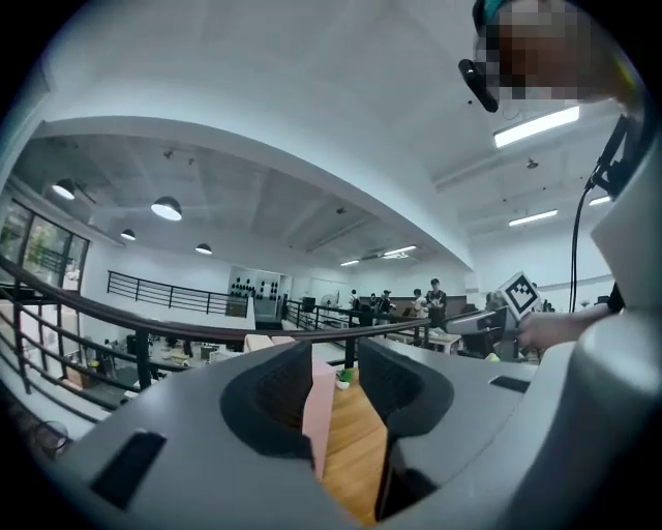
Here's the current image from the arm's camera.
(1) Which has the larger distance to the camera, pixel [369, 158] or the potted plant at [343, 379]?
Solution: pixel [369, 158]
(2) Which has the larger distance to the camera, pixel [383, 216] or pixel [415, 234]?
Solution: pixel [415, 234]
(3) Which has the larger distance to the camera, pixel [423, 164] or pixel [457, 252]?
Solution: pixel [457, 252]
